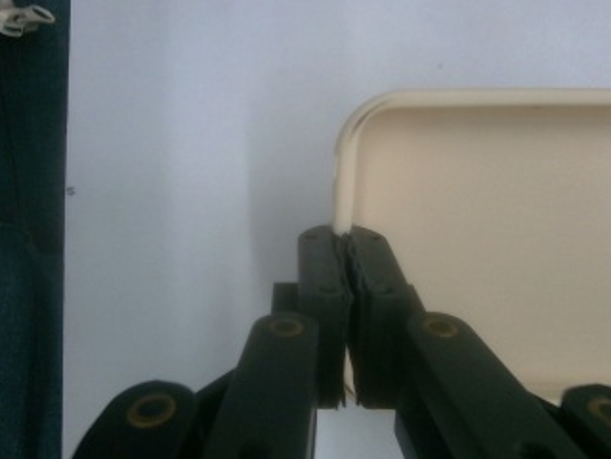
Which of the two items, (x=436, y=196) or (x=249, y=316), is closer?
(x=436, y=196)

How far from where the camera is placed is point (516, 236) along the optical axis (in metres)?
0.132

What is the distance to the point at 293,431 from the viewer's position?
0.049 metres

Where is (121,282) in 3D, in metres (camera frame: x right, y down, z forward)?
(-0.067, 0.019, 0.148)

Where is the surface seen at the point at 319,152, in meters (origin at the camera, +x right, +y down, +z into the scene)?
(0.005, -0.030, 0.163)

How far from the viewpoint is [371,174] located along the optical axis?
12.5 cm

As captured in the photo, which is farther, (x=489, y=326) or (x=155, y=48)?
(x=155, y=48)

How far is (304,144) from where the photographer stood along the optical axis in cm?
16.2

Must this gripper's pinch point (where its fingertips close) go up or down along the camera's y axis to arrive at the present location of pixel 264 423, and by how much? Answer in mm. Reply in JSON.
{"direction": "down", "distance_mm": 17}

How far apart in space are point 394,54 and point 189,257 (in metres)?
0.115

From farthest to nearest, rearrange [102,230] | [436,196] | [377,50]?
[377,50] > [102,230] > [436,196]

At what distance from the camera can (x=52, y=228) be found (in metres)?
0.216

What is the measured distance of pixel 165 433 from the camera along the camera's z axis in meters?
0.050

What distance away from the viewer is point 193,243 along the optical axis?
0.153 metres

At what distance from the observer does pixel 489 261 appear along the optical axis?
0.133 meters

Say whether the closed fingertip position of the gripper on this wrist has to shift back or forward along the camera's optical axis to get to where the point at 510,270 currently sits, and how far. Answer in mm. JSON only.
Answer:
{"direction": "forward", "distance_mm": 21}

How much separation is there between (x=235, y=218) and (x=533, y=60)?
0.474 ft

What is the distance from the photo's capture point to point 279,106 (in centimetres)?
16.2

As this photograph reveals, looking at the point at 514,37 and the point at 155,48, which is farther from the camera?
the point at 514,37

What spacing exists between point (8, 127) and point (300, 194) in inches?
6.25

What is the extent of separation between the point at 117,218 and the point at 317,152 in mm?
79

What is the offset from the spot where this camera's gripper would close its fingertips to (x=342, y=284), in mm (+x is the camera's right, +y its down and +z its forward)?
(0, 4, -28)

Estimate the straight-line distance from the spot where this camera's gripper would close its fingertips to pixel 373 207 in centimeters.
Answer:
2.5

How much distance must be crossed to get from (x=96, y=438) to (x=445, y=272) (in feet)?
0.363

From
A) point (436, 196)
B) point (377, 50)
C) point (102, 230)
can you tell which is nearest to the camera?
point (436, 196)

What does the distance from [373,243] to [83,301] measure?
0.358ft

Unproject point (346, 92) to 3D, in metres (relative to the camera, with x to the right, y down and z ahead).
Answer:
(0.016, -0.055, 0.166)
